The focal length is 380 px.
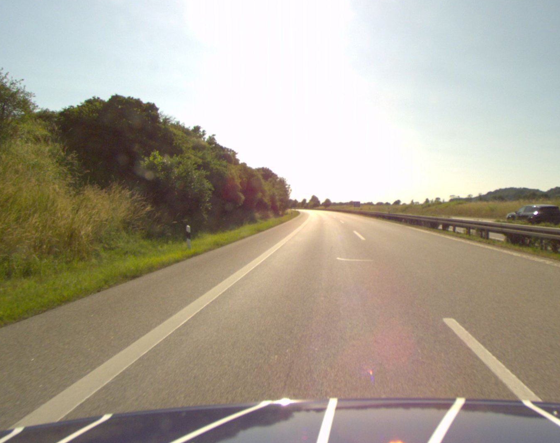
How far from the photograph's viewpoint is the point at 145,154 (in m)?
25.0

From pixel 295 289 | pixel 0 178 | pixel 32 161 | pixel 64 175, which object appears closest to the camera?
pixel 295 289

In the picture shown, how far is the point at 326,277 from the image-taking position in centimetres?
866

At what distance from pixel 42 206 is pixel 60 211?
60 centimetres

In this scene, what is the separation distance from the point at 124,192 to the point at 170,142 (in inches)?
241

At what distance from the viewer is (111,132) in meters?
24.7

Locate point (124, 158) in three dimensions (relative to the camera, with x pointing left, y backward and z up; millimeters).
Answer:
(9221, -24592, 3859)

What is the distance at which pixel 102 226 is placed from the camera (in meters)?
16.8

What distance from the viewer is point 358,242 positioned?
16392 mm

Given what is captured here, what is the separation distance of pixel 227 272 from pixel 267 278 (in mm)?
1719

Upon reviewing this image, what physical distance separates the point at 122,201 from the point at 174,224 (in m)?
4.33

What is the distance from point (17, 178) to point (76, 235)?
14.3 ft

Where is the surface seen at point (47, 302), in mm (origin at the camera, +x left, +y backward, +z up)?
(4081, -7521, -1445)

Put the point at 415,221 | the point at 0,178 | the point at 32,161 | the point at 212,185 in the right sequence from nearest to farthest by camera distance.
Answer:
the point at 0,178 → the point at 32,161 → the point at 415,221 → the point at 212,185

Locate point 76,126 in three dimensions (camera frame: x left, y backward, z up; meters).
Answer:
(11.94, -24.53, 5.74)

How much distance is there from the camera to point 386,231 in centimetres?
2198

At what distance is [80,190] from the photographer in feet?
62.6

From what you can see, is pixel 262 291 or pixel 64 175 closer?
pixel 262 291

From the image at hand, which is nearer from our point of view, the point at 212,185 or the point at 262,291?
the point at 262,291

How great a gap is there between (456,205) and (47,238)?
6675 cm

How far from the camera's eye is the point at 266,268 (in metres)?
10.6

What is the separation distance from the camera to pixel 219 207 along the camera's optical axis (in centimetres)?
3234
